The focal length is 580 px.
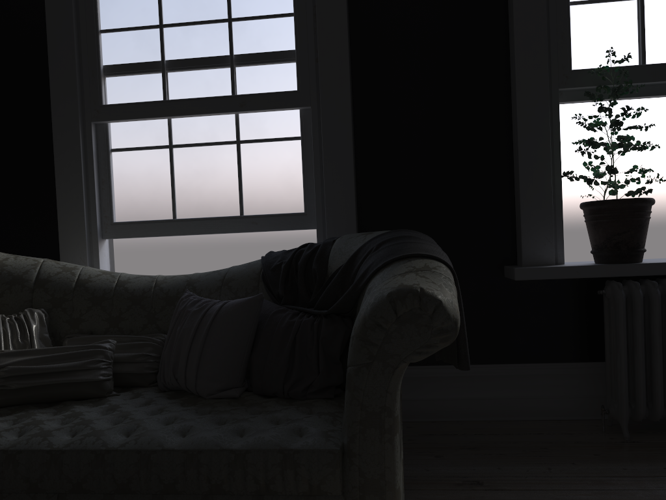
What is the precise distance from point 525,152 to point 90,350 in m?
2.49

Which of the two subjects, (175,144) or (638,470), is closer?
(638,470)

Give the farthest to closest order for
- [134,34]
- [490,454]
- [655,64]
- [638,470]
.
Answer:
[134,34] → [655,64] → [490,454] → [638,470]

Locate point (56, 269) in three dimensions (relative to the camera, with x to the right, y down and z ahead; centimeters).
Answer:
(-148, 4, 308)

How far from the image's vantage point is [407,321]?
182cm

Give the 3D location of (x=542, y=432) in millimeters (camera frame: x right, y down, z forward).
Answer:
(1149, 939, 3170)

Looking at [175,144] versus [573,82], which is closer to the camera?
[573,82]

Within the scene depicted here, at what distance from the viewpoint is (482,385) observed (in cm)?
343

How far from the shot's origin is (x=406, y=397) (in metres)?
3.48

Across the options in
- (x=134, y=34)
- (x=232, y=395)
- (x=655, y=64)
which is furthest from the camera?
(x=134, y=34)

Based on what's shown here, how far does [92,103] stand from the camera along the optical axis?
3539 mm

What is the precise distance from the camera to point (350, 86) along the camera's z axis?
3386 mm

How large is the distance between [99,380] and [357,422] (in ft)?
4.28

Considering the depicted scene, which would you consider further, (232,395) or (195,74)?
(195,74)

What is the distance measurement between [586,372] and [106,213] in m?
3.06

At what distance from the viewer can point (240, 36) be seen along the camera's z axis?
345cm

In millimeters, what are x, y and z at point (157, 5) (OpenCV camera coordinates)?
(-1064, -1552, 3499)

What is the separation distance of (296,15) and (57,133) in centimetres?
162

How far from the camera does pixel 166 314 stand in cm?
292

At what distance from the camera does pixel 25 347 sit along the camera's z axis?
8.96ft

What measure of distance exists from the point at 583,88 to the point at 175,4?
2.45 meters

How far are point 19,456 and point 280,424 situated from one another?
35.9 inches

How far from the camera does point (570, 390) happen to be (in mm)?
3380
